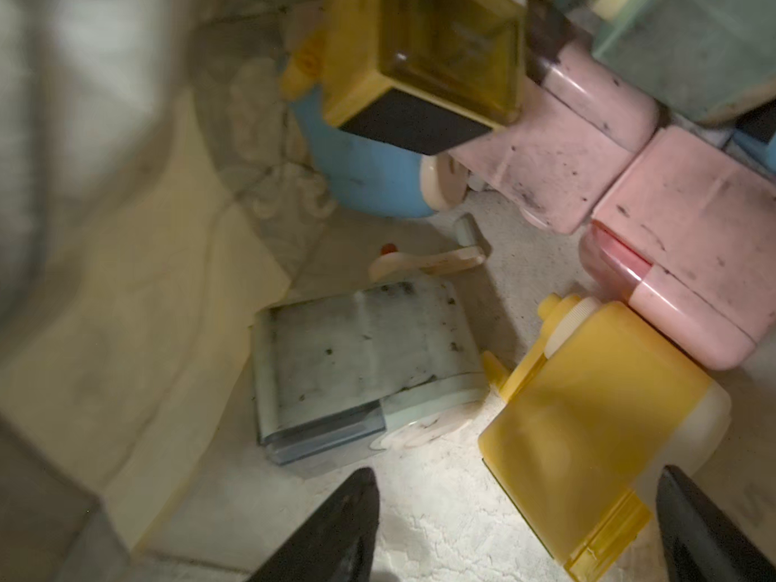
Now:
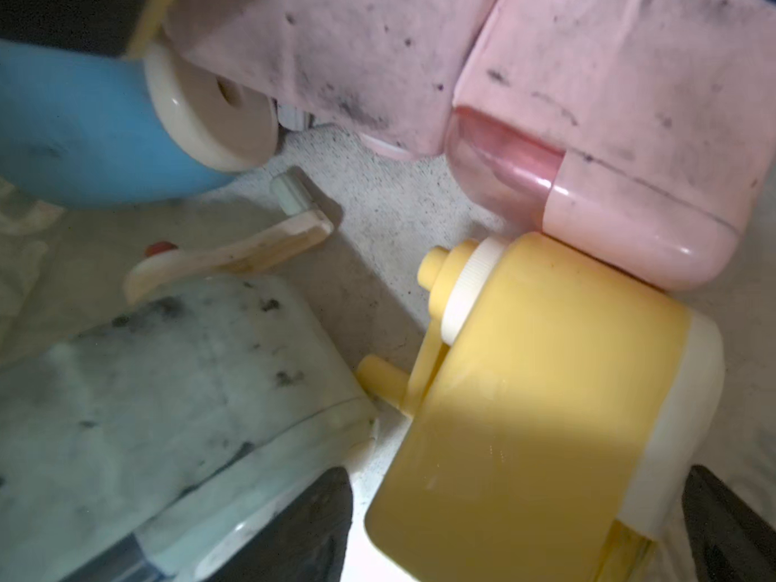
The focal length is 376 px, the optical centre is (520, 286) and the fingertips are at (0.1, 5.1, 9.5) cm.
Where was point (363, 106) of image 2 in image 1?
[535, 198]
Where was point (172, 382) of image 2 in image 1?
[404, 329]
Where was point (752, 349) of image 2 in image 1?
[760, 426]
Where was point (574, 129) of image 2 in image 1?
[661, 252]
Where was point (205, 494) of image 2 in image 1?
[412, 394]
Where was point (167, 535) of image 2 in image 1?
[393, 407]
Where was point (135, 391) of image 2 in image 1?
[387, 328]
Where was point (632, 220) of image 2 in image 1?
[686, 315]
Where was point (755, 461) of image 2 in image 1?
[739, 502]
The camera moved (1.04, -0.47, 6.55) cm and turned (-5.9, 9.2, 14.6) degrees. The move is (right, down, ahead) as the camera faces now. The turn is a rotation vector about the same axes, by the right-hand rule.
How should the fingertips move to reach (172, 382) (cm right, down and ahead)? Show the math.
In image 1: (404, 329)
Lens distortion: small
With the camera's turn undone = (404, 329) rotated by (5.9, -9.2, -14.6) degrees = (347, 329)
Shift in x = 347 - 172 = 175 px
Pixels from centre = 347 - 520 = -173 px
Depth = (focal length × move right - pixels from centre × move ahead) / shift = (376 × 1.04 - (-173) × 6.55) / 175 = (391.04 - (-1133.15)) / 175 = 1524.19 / 175 = 8.7 cm
Right of the camera = (x - centre x) × depth / focal length = (172 - 520) × 8.7 / 376 = -8.1 cm
Down from the camera = (y - centre y) × depth / focal length = (382 - 286) × 8.7 / 376 = 2.2 cm
From the fingertips = (right, down, depth) - fingertips = (-8.1, 2.2, 8.7) - (0.1, 5.1, 9.5) = (-8.2, -2.9, -0.8) cm
Would the fingertips close on that exact spot? no
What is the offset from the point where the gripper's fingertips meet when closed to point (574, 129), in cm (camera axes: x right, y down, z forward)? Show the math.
In image 1: (661, 252)
Lens distortion: small, but non-square pixels can throw off triangulation
Depth by eye ≈ 8.3 cm
Right of the camera ≈ 1.2 cm
Down from the camera ≈ -3.2 cm
From the fingertips = (right, down, depth) - fingertips = (1.2, -3.2, 8.3) - (0.1, 5.1, 9.5) = (1.1, -8.3, -1.2) cm
Would the fingertips close on that exact spot? no
